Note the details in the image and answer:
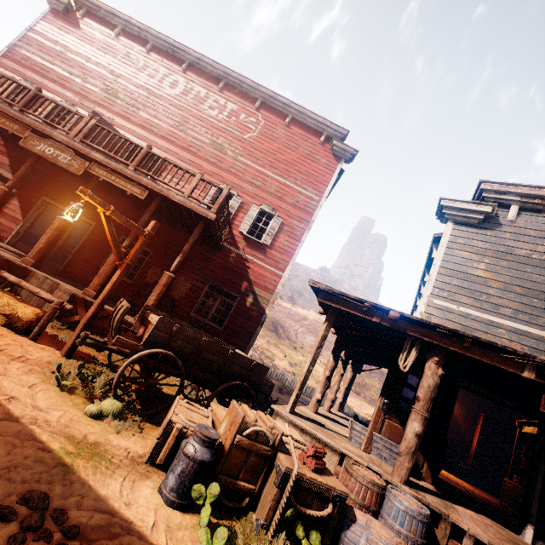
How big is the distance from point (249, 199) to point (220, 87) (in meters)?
6.04

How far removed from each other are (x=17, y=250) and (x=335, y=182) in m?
14.1

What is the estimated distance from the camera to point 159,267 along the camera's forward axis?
11.0m

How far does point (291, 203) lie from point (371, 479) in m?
10.4

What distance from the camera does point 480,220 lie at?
7.67 metres

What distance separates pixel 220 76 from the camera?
13359 mm

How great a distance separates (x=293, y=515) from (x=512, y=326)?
21.4ft

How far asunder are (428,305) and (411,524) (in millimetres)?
4907

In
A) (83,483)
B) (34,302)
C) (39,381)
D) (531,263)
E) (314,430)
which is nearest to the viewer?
(83,483)

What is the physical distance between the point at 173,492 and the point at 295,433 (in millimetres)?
2709

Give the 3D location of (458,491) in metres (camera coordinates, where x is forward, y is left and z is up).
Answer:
(6.93, -4.73, -5.58)

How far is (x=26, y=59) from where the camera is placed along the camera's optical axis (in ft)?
40.7

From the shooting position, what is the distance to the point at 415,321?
5.65 metres

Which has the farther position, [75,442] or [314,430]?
[314,430]

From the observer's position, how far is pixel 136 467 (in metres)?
3.34

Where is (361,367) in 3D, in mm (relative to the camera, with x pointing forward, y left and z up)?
(14531, -4745, -5063)

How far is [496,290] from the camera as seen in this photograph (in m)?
6.90

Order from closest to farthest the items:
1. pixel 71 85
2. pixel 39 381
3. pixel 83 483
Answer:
pixel 83 483 < pixel 39 381 < pixel 71 85

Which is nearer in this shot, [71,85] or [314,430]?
[314,430]

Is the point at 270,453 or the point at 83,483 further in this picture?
the point at 270,453

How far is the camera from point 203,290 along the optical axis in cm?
1104

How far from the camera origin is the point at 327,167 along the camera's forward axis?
42.9 ft

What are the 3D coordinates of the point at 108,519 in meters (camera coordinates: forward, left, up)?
(2.43, 1.46, -2.21)
